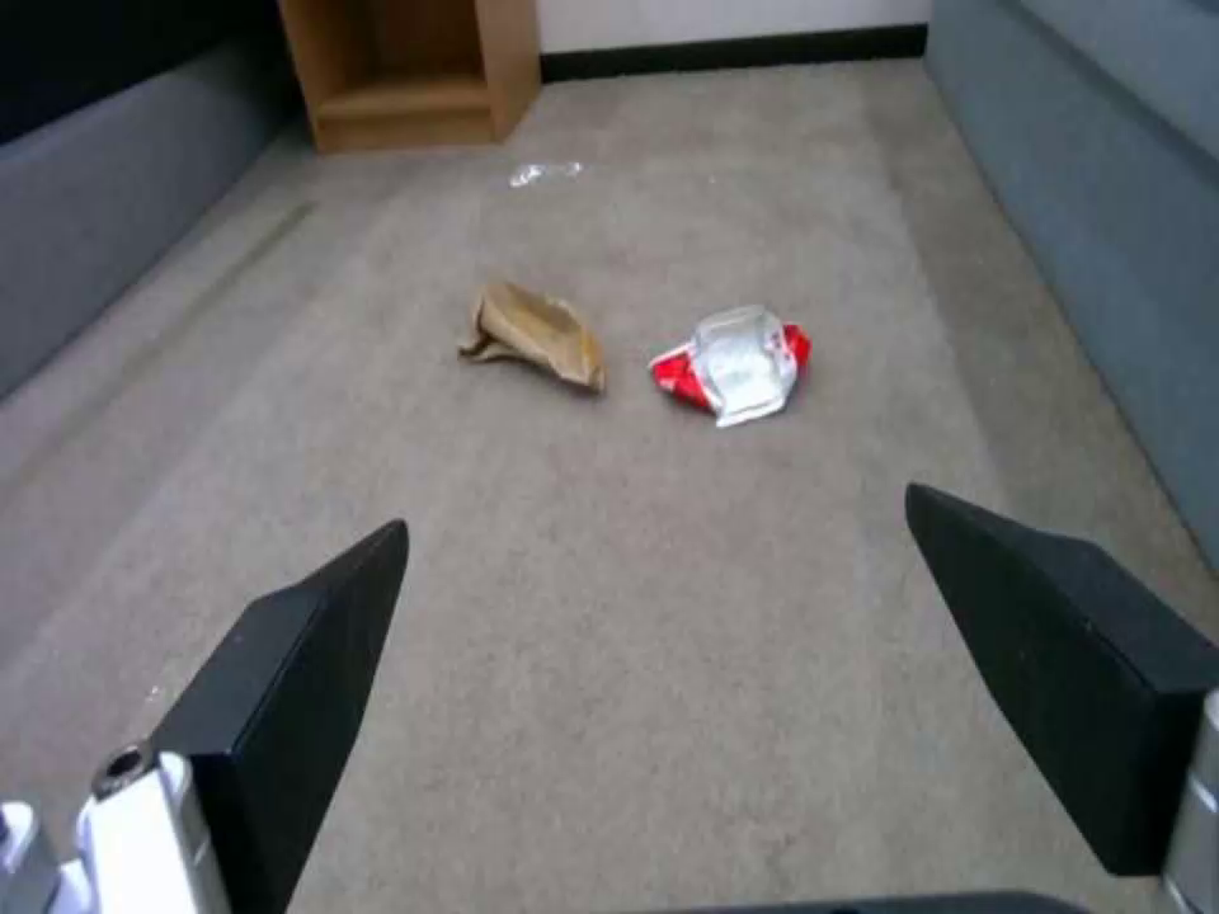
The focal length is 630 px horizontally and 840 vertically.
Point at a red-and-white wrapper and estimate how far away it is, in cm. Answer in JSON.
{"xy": [738, 363], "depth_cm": 60.7}
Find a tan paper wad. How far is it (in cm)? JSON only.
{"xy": [535, 337], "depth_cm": 65.5}
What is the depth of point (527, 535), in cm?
52.6
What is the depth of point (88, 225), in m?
0.866
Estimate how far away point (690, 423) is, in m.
0.600
